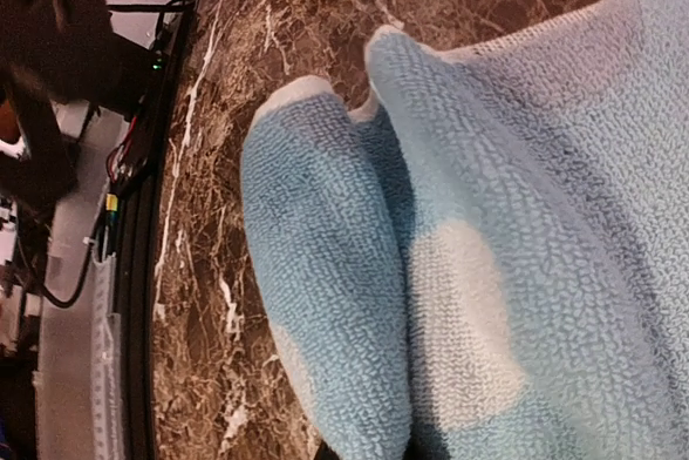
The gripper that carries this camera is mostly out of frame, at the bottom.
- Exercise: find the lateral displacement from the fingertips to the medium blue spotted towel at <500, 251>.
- 1.0 inches to the right or so.
